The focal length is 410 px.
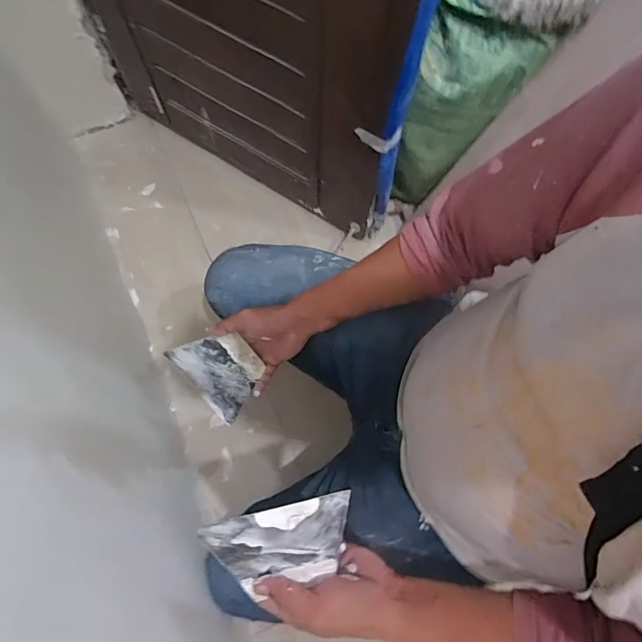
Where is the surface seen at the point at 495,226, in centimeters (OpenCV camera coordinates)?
(16.5, -8.9, 39.1)

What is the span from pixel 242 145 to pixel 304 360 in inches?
22.21

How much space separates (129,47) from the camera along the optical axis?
0.90 metres

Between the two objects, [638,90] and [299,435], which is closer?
[638,90]

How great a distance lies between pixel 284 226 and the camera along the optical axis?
98.1 centimetres

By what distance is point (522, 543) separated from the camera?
0.38 metres

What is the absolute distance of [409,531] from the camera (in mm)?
515

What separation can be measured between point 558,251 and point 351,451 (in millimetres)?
372

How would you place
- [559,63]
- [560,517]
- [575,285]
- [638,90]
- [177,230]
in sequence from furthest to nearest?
[177,230] → [559,63] → [560,517] → [575,285] → [638,90]

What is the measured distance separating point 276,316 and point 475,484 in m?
0.31

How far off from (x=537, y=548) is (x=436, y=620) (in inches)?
4.42

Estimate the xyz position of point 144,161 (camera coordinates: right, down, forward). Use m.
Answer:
(-0.450, -0.406, 1.050)

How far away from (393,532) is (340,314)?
11.20 inches

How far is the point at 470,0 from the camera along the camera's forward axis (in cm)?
63.9

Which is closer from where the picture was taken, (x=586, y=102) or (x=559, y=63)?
(x=586, y=102)

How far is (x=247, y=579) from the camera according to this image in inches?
15.50

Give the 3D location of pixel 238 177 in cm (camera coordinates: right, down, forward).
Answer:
(-20.4, -35.5, 102.0)

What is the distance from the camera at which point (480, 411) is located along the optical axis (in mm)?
384

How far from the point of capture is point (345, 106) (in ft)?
2.17

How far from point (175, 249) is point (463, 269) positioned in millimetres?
708

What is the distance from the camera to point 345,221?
94.5 centimetres

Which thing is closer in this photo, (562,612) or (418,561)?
(562,612)

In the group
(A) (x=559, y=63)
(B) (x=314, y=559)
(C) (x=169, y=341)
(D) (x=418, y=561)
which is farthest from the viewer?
(C) (x=169, y=341)
